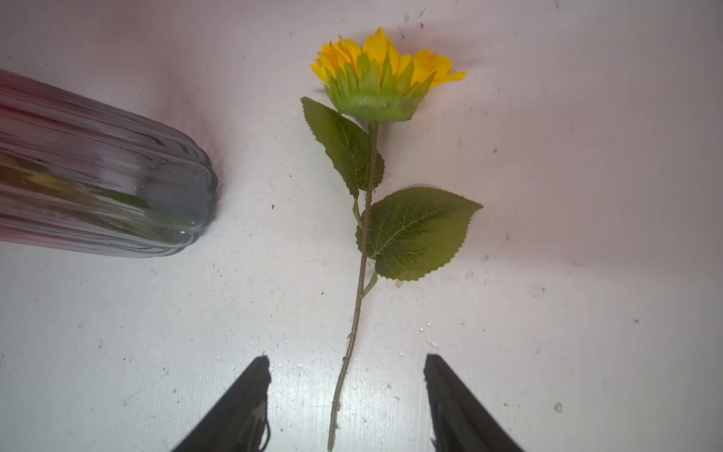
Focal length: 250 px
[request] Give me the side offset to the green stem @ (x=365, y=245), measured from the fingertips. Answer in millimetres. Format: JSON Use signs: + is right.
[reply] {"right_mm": 11}
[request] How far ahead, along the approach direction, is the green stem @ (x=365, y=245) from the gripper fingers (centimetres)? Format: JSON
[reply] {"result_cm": 10.0}
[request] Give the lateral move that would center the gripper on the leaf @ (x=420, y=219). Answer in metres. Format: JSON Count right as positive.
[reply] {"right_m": 0.050}
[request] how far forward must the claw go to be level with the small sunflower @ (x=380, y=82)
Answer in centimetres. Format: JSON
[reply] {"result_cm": 10.7}
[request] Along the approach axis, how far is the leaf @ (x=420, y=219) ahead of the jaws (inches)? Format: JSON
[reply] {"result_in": 4.1}
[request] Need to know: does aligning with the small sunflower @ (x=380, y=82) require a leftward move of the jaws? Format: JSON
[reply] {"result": false}
